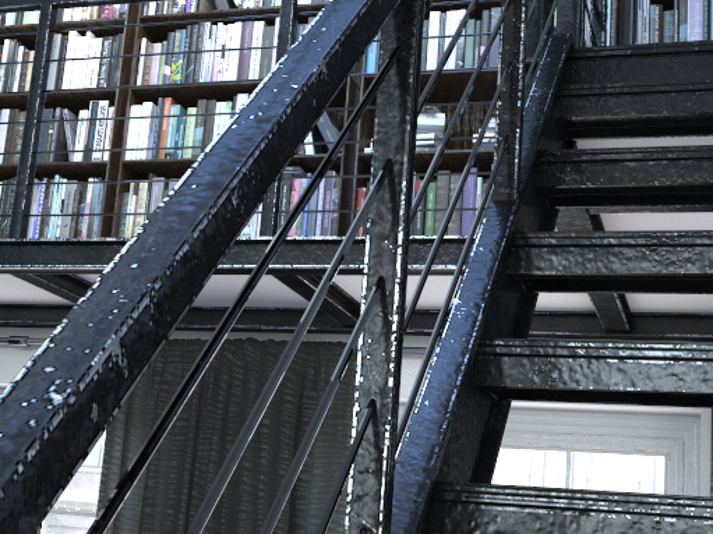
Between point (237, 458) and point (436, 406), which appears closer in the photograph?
point (237, 458)

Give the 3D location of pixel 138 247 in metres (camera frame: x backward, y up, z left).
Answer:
(-0.62, 0.01, 0.11)

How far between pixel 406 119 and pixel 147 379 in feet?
11.5

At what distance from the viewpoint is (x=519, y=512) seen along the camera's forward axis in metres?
1.16

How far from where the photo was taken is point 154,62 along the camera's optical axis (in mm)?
4587

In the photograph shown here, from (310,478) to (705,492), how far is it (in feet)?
4.21

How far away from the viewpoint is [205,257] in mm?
642

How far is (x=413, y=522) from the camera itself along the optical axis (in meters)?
1.08

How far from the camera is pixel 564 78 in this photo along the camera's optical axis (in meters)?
2.15

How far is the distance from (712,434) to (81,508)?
2.32 m

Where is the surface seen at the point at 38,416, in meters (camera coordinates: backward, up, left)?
(-0.50, -0.06, 0.13)

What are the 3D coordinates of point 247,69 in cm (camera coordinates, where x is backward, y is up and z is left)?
(-447, 72, 40)

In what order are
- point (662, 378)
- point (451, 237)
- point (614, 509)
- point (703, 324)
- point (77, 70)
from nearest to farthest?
point (614, 509)
point (662, 378)
point (451, 237)
point (703, 324)
point (77, 70)

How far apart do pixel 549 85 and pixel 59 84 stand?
3147 millimetres

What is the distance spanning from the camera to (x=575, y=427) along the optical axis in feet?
13.8

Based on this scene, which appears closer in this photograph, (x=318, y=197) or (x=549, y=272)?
(x=549, y=272)

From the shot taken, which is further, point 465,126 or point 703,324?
point 465,126

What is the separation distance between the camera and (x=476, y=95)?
439cm

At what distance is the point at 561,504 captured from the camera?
3.76 ft

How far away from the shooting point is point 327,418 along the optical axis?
421cm

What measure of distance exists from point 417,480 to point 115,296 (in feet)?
1.98

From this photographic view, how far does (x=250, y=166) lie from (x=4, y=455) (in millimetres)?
274

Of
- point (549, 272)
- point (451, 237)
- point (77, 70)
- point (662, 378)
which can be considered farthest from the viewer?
point (77, 70)
